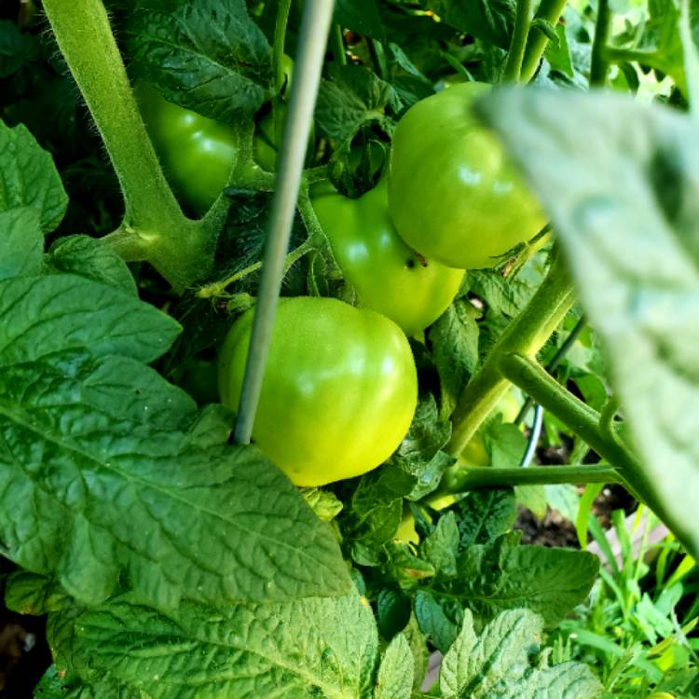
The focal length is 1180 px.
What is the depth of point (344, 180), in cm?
50.0
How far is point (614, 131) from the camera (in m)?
0.247
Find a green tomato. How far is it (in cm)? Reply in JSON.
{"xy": [325, 389], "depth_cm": 42.9}
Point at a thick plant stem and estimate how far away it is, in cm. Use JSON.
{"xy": [511, 343], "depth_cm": 49.4}
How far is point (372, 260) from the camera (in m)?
0.473
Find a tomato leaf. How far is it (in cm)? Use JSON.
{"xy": [521, 579], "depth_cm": 53.0}
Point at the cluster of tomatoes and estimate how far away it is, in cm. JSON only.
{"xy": [383, 265], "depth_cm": 47.3}
